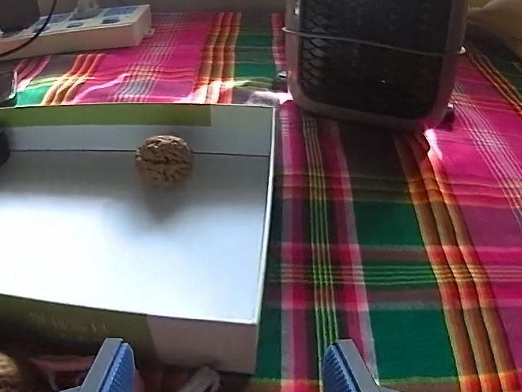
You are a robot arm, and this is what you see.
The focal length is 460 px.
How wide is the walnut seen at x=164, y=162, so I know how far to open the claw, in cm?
3.1 cm
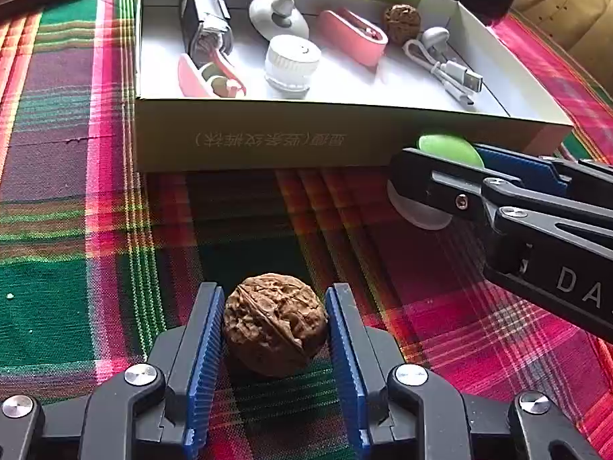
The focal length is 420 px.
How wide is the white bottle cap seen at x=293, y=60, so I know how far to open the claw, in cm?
2.5 cm
